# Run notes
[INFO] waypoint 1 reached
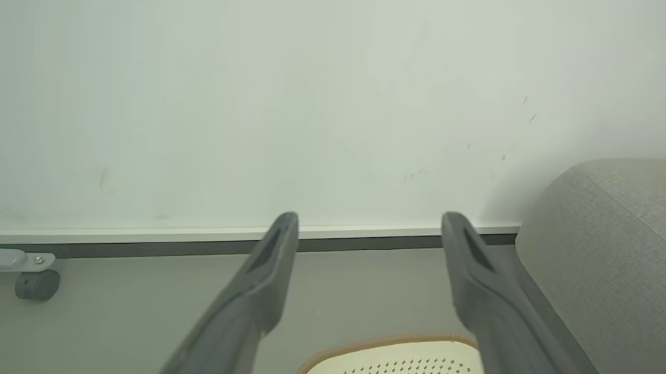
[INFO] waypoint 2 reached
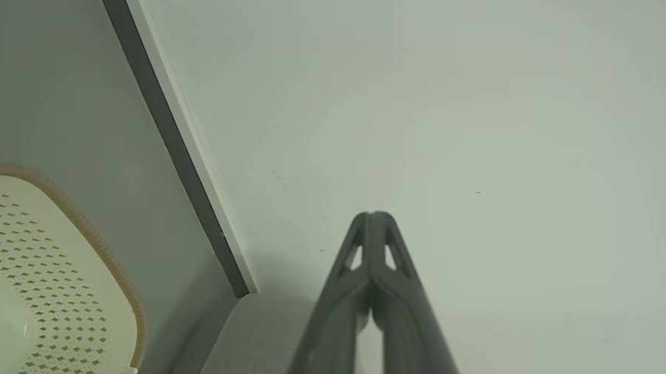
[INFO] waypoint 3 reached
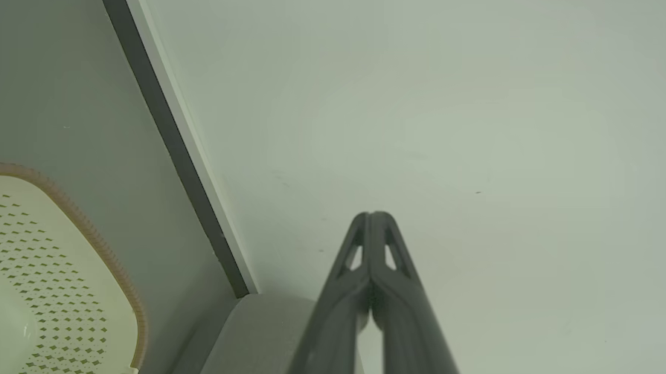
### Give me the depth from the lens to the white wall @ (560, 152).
Maybe 60.3 cm.

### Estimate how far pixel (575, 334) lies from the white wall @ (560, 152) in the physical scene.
roughly 50.8 cm

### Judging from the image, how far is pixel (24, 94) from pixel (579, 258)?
Best guess: 98.2 cm.

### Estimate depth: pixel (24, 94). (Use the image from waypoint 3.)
Approximately 49.8 cm.

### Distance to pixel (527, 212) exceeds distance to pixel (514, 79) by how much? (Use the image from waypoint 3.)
Pixel (527, 212) sits 10.7 cm further back.

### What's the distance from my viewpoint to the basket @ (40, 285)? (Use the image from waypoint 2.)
The basket @ (40, 285) sits about 44.5 cm away.

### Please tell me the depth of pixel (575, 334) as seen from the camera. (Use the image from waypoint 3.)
Around 79.8 cm.

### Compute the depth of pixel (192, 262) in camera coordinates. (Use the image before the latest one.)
About 79.2 cm.

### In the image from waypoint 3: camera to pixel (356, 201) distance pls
I'd say 72.5 cm.

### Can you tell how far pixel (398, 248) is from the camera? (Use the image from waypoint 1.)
The camera is 84.8 cm from pixel (398, 248).

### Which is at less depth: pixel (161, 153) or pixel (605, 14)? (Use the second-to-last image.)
That's pixel (605, 14).

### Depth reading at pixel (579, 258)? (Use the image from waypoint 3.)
Its depth is about 69.7 cm.

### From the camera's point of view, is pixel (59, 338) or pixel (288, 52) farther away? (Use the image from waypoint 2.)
Pixel (288, 52) is further away.

